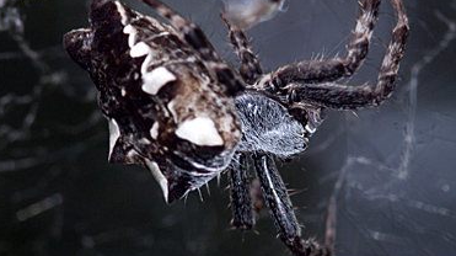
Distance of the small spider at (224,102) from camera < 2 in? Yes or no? yes
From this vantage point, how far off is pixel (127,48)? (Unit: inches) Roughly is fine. 1 in
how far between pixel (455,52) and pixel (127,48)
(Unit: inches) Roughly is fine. 1 in
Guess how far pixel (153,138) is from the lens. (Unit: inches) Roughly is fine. 1 in
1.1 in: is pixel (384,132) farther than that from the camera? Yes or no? yes
